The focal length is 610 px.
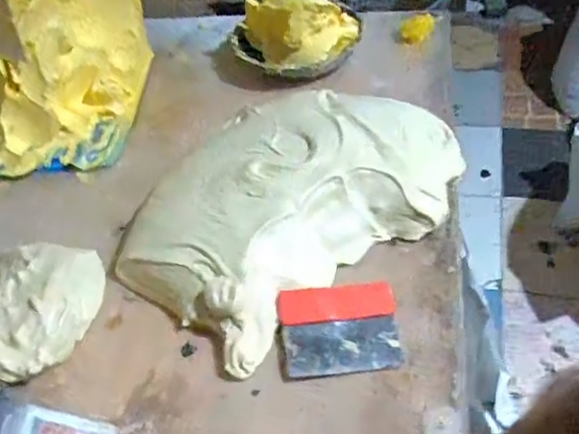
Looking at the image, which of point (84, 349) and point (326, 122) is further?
point (326, 122)

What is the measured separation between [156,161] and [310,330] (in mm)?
387

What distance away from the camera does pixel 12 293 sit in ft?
2.54

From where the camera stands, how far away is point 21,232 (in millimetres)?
974

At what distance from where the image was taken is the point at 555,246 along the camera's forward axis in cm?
187.1

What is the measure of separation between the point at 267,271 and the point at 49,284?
0.913 ft

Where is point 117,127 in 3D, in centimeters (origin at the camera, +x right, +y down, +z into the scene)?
(-32.3, -16.9, 113.5)

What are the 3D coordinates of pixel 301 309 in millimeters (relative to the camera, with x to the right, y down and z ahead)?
(15, 114, 749)

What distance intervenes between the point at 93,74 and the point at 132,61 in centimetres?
10.2

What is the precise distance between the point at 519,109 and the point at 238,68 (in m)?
1.35

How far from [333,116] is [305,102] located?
0.07 m

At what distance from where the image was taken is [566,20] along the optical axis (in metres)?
1.81

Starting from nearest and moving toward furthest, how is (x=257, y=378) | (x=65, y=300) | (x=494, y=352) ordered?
1. (x=257, y=378)
2. (x=65, y=300)
3. (x=494, y=352)

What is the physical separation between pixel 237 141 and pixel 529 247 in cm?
125.7

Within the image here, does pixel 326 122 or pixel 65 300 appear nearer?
pixel 65 300

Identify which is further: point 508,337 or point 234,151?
point 508,337

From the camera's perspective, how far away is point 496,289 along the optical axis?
176.9cm

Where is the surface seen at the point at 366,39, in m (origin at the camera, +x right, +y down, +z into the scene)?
(0.152, -0.350, 1.199)

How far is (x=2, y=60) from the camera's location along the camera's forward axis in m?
1.03

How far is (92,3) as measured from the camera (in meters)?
1.14

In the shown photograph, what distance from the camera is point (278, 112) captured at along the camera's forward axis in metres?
0.97

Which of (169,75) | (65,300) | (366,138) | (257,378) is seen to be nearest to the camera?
(257,378)

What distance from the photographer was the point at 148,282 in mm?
801
